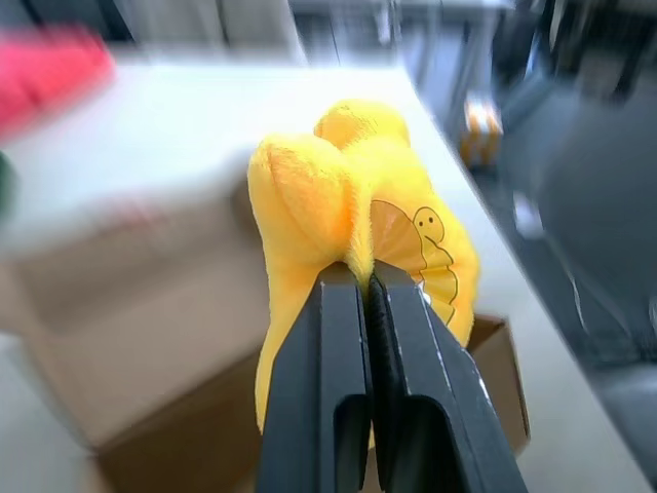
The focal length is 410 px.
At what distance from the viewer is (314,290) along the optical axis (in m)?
0.079

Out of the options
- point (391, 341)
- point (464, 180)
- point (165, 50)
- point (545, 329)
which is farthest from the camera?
point (165, 50)

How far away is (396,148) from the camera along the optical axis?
13.4cm

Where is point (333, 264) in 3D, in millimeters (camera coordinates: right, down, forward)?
(2, 4, 96)

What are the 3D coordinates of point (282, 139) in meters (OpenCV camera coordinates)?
(-0.011, -0.028, 0.104)

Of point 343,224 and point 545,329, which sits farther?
point 545,329

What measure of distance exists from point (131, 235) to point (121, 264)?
0.106 feet

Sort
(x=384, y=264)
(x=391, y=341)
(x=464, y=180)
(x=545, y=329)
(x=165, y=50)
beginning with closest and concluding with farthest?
(x=391, y=341) → (x=384, y=264) → (x=545, y=329) → (x=464, y=180) → (x=165, y=50)

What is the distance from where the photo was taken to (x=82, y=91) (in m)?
0.489

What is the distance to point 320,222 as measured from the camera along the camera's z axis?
0.098 m

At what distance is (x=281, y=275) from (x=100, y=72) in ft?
1.772

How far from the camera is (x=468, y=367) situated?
64 mm

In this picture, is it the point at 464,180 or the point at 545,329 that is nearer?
the point at 545,329

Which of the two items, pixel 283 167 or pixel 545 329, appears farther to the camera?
pixel 545 329

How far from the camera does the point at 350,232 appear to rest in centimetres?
10.0

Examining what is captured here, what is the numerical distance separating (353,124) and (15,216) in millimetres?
337

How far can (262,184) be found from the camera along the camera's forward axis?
102mm

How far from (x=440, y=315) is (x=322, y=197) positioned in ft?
0.178

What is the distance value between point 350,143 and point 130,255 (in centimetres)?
23.6

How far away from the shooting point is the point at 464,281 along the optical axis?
0.129 metres

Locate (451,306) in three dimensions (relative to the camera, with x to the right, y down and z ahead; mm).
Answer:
(39, 19, 125)

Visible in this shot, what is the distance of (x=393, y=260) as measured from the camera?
117 millimetres
